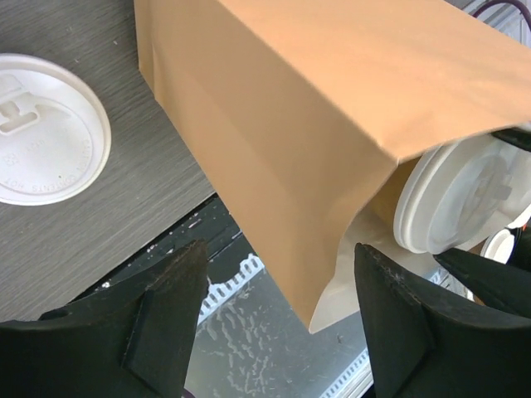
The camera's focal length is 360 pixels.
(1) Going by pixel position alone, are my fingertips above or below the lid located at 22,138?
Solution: In the photo, the fingertips are below the lid located at 22,138.
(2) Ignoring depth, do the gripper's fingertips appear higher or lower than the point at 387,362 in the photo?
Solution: The gripper's fingertips are higher in the photo.
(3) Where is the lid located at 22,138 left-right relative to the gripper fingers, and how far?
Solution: Just about 150 millimeters left.
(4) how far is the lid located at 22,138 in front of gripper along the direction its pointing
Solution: Approx. 77 millimeters.
